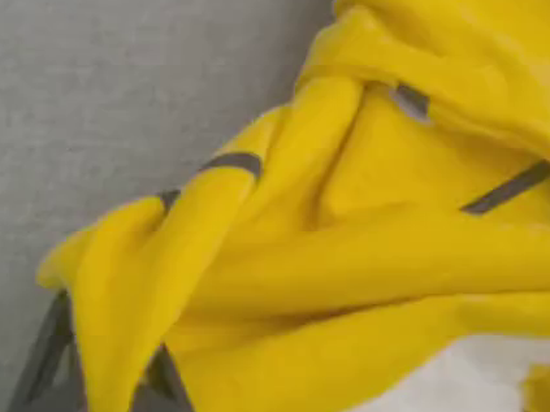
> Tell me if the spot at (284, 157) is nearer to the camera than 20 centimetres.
Yes
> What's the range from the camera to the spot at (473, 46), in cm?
14.9
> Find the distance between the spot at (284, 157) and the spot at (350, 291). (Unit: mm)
27
